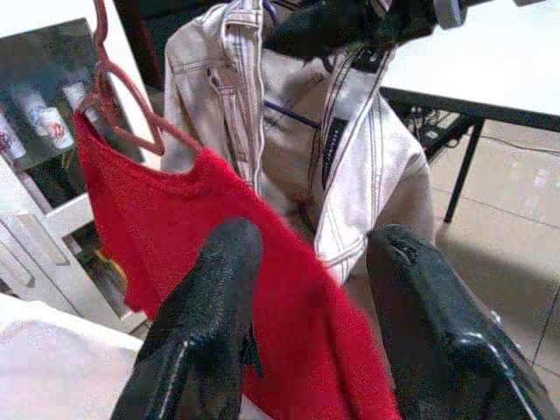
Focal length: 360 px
Operator: Range to the spot at (94, 255)? I need it in cm. Roughly is fine. Number only.
Robot: 92
Operator: Which is nearer to the camera, would you say: the spot at (381, 17) or the spot at (407, 381)?
Robot: spot at (407, 381)
Operator: The spot at (234, 50) or the spot at (478, 101), which one's closer?
Robot: spot at (234, 50)
Operator: Estimate depth: the spot at (256, 241). I need it in cm. Roughly is fine. Number only.
Robot: 9
Operator: Tell me how far into the scene the spot at (424, 286) sits, measured from the camera. I need it in cm. Roughly is fine. Number only.
Robot: 7
Operator: The spot at (381, 17) from the spot at (256, 241), distance? I need it in cm. Roughly is fine. Number only.
Robot: 21
